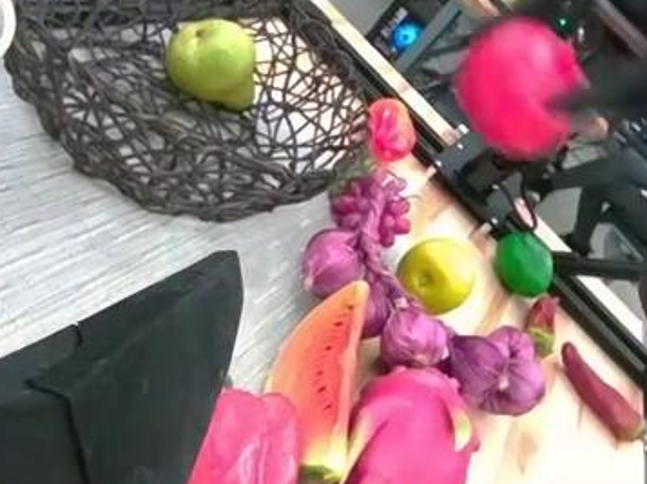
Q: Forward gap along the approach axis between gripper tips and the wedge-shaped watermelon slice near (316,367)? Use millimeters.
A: 217 mm
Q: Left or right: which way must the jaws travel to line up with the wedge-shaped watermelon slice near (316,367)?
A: left
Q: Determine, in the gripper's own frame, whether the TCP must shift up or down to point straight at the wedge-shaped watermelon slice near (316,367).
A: down
